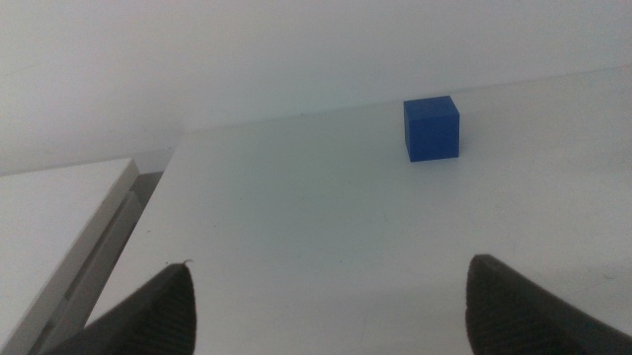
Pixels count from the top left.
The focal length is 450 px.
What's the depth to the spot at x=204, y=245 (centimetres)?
41.7 cm
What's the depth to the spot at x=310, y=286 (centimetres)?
35.1 cm
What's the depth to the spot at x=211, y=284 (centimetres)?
37.1 cm
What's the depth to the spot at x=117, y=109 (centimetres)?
62.2 cm
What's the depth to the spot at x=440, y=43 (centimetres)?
57.9 cm
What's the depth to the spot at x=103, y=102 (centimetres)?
61.6 cm
